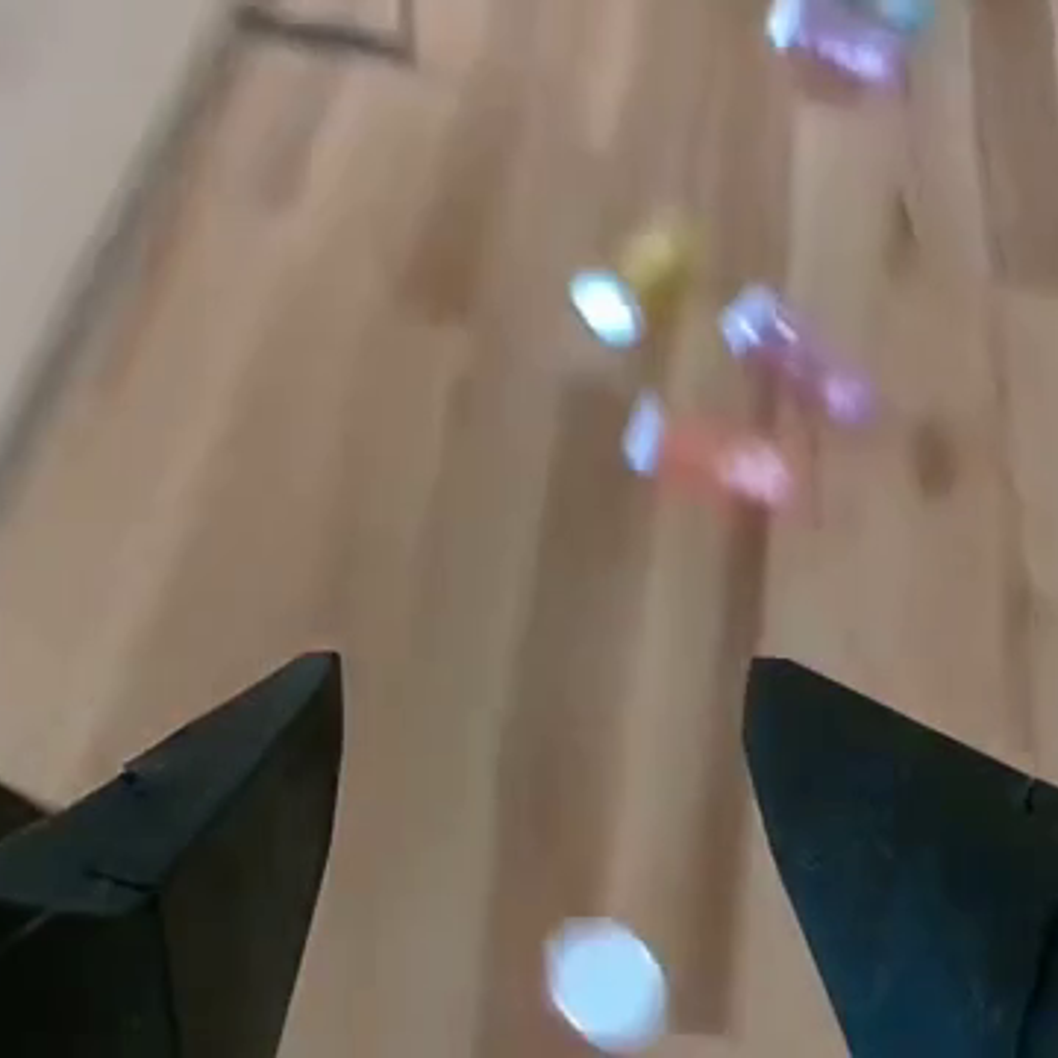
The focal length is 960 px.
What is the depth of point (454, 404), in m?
0.38
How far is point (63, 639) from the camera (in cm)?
33.7
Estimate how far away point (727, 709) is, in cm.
33.3
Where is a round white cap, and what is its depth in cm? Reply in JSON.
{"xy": [603, 968], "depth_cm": 29.6}
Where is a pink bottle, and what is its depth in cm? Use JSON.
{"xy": [768, 339], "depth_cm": 40.2}
